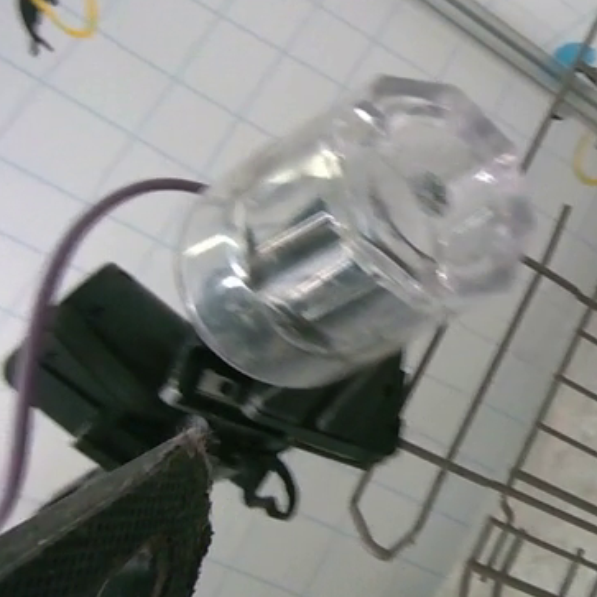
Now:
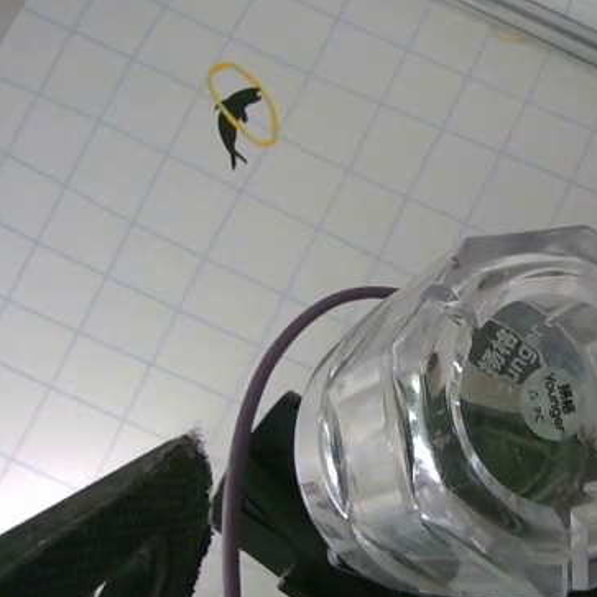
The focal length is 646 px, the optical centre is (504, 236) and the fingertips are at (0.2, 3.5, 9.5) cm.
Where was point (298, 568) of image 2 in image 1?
[102, 423]
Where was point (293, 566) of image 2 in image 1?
[94, 423]
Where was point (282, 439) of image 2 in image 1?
[101, 300]
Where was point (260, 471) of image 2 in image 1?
[81, 322]
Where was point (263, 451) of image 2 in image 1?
[82, 308]
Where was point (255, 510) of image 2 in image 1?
[58, 370]
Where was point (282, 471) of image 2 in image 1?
[100, 327]
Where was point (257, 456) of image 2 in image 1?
[78, 310]
